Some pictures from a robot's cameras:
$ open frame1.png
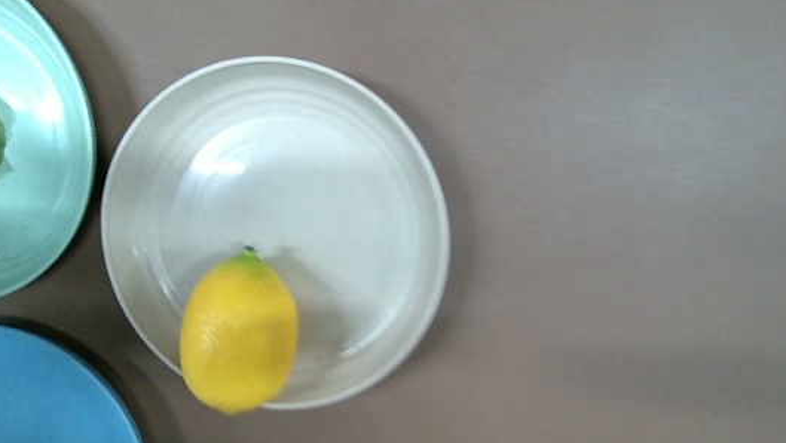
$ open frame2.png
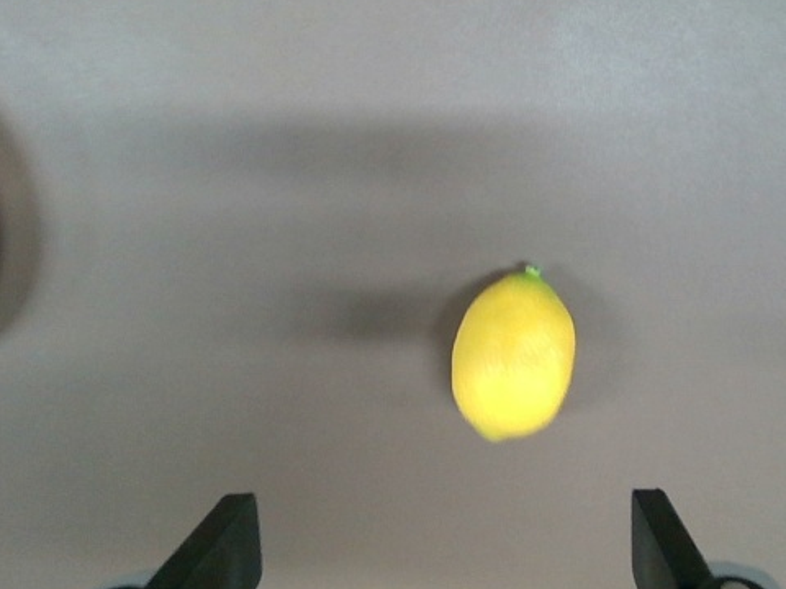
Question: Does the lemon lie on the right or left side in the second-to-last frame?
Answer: left

